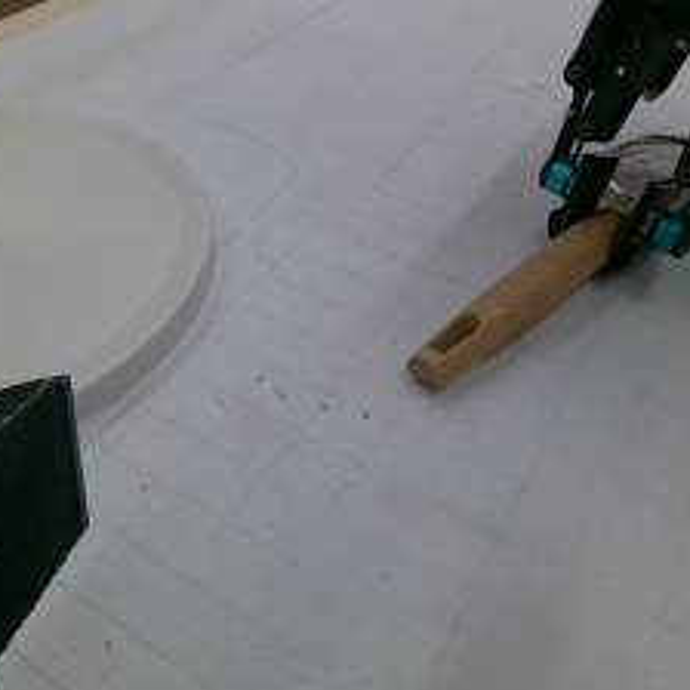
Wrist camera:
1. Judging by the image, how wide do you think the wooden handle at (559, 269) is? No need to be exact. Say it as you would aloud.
Eighteen millimetres
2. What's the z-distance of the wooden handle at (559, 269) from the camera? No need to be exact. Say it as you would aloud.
Two hundred fifty-nine millimetres
